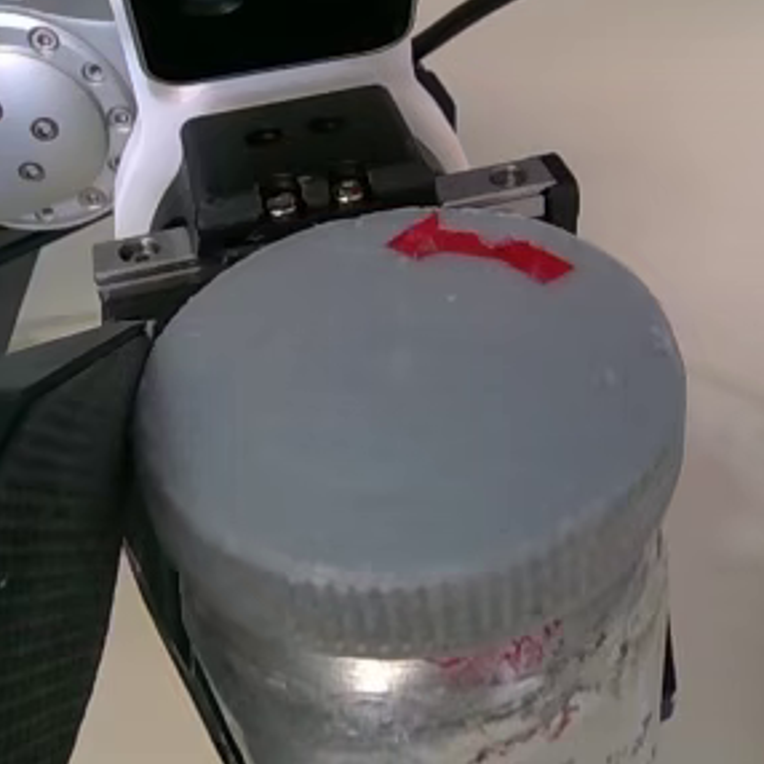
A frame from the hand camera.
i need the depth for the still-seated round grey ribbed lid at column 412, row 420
approx. 8.7 cm
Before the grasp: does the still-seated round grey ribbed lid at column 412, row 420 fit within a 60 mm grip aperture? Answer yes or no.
yes
